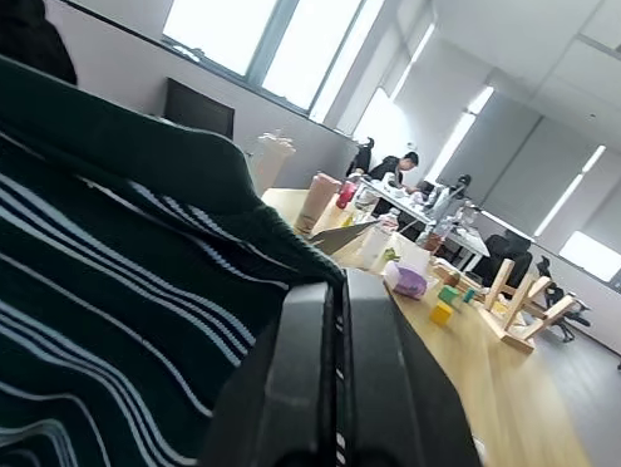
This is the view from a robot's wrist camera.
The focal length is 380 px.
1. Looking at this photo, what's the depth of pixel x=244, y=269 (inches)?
Approx. 4.3 in.
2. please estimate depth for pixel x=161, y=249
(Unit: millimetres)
Approx. 116 mm.
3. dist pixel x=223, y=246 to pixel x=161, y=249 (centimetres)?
Approx. 2.1 cm.
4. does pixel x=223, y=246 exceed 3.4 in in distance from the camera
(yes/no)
Yes.
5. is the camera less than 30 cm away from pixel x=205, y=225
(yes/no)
Yes.
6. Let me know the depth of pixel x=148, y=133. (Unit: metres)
Approx. 0.105 m.
